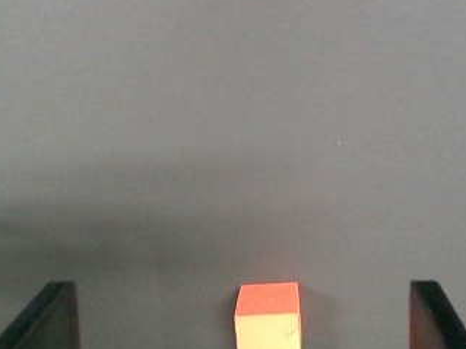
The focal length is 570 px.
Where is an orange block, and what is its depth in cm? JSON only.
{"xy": [268, 317], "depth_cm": 54.3}
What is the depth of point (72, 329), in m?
0.16
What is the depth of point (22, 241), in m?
0.60
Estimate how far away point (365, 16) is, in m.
0.54
